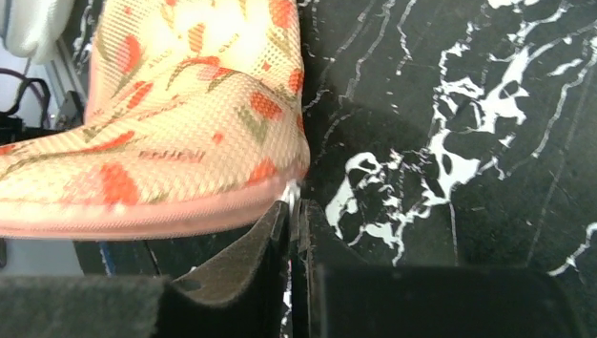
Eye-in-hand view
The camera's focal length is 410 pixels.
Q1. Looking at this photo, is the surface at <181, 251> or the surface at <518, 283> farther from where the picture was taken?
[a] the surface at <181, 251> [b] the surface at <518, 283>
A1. [a] the surface at <181, 251>

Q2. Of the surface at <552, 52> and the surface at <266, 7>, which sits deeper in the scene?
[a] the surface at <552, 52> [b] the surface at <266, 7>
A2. [b] the surface at <266, 7>

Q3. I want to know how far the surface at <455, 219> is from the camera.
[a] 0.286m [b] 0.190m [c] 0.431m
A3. [b] 0.190m

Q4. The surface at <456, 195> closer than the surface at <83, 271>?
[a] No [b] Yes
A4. [b] Yes

